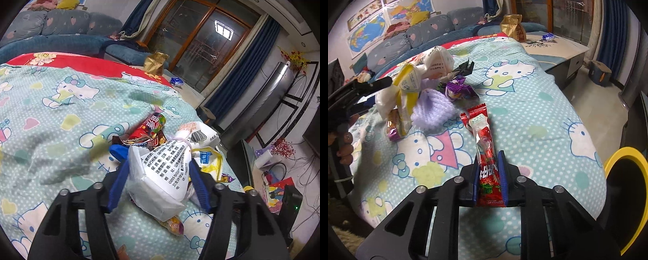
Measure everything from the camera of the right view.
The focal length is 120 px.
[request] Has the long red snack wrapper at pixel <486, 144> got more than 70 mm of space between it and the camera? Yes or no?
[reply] Yes
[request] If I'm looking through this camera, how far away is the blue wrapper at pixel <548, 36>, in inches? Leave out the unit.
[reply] 30.7
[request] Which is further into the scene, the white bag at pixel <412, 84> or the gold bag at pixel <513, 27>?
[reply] gold bag
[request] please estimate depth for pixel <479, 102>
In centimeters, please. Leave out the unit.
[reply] 17.3
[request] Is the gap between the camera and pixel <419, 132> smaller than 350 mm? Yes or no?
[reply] Yes
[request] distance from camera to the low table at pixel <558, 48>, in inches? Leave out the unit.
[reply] 27.4
